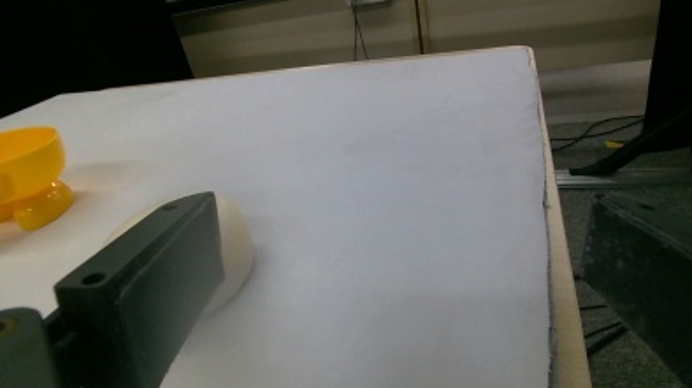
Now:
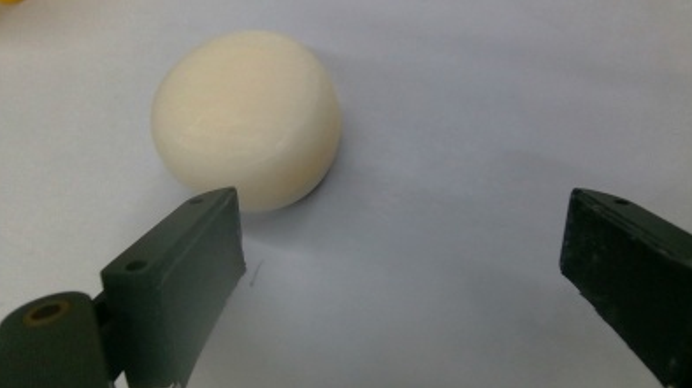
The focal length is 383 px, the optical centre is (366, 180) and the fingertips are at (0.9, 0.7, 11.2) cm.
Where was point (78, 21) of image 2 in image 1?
[77, 231]
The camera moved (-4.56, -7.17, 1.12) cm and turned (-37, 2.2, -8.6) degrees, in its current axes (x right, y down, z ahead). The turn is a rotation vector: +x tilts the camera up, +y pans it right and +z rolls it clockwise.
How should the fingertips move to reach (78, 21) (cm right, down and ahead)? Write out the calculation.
Match in image 1: (77, 231)
Lens distortion: small
Corrected for the turn = (77, 231) rotated by (37, -2.2, 8.6) degrees = (12, -99)
Parallax in y = -99 - 21 = -120 px
Pixels from centre = -99 - 180 = -279 px
Depth = (focal length * move down - pixels from centre * move ahead) / parallax = (383 * (-7.17) - (-279) * 1.12) / (-120) = (-2746.11 - (-312.48)) / (-120) = -2433.63 / (-120) = 20.3 cm
Right of the camera ~ -15.4 cm
Down from the camera ~ -8.5 cm
From the fingertips = (right, down, depth) - fingertips = (-15.4, -8.5, 20.3) - (0.9, 0.7, 11.2) = (-16.3, -9.2, 9.1) cm
Would the fingertips close on that exact spot? no
